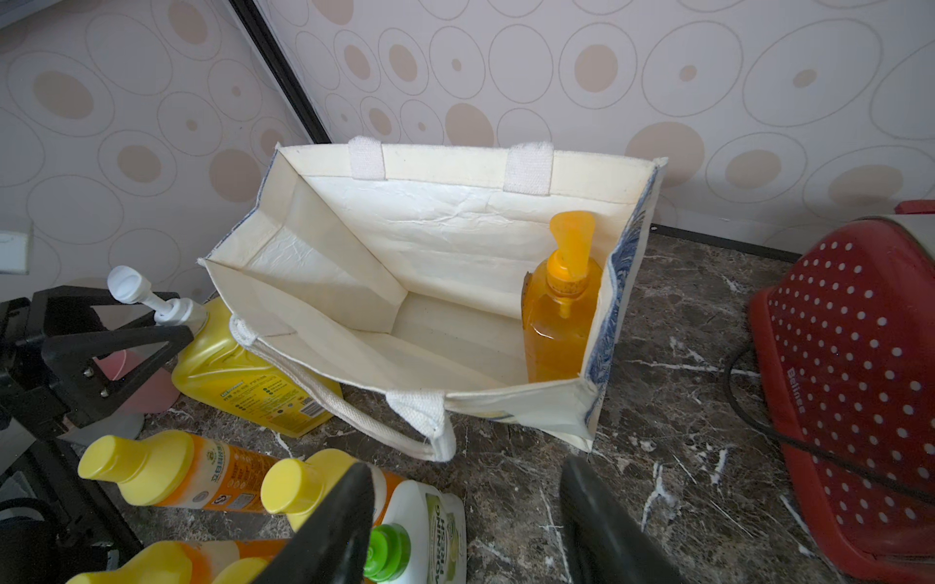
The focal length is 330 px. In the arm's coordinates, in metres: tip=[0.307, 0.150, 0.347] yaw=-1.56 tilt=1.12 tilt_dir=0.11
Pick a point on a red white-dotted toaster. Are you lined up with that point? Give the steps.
Red white-dotted toaster: pixel (850, 383)
Where the gripper would land if lowered straight down: (526, 533)
Gap right in the image ~ 0.286 m
Gap up in the image ~ 0.093 m
Image right, in the arm's axes = (cos(yaw), sin(yaw)) = (cos(-1.56), sin(-1.56)) = (0.011, -1.000)
Image up, in the arm's axes = (-sin(yaw), cos(yaw)) = (1.000, 0.011)
Move = gap right * image right + gap up * image up = 0.286 * (0.011, -1.000) + 0.093 * (1.000, 0.011) = (0.096, -0.285) m
Target = tip + move = (0.307, 0.150) + (0.096, -0.285) = (0.403, -0.135) m
Distance to move = sqrt(0.096**2 + (-0.285)**2) = 0.301 m
Lined up (within 0.02 m)? 0.301 >= 0.02, so no
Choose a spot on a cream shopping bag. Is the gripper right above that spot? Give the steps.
Cream shopping bag: pixel (445, 238)
Where the gripper would land if lowered straight down: (526, 533)
Gap right in the image ~ -0.055 m
Gap up in the image ~ 0.246 m
Image right, in the arm's axes = (cos(yaw), sin(yaw)) = (cos(-1.56), sin(-1.56)) = (0.011, -1.000)
Image up, in the arm's axes = (-sin(yaw), cos(yaw)) = (1.000, 0.011)
Move = gap right * image right + gap up * image up = -0.055 * (0.011, -1.000) + 0.246 * (1.000, 0.011) = (0.245, 0.058) m
Target = tip + move = (0.307, 0.150) + (0.245, 0.058) = (0.552, 0.208) m
Distance to move = sqrt(0.245**2 + 0.058**2) = 0.252 m
Lined up (within 0.02 m)? 0.252 >= 0.02, so no
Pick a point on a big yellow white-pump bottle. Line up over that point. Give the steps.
Big yellow white-pump bottle: pixel (237, 374)
Where the gripper would land if lowered straight down: (526, 533)
Gap right in the image ~ -0.271 m
Gap up in the image ~ 0.117 m
Image right, in the arm's axes = (cos(yaw), sin(yaw)) = (cos(-1.56), sin(-1.56)) = (0.011, -1.000)
Image up, in the arm's axes = (-sin(yaw), cos(yaw)) = (1.000, 0.011)
Move = gap right * image right + gap up * image up = -0.271 * (0.011, -1.000) + 0.117 * (1.000, 0.011) = (0.114, 0.272) m
Target = tip + move = (0.307, 0.150) + (0.114, 0.272) = (0.421, 0.422) m
Distance to move = sqrt(0.114**2 + 0.272**2) = 0.295 m
Lined up to begin with (within 0.02 m)? 0.295 >= 0.02, so no
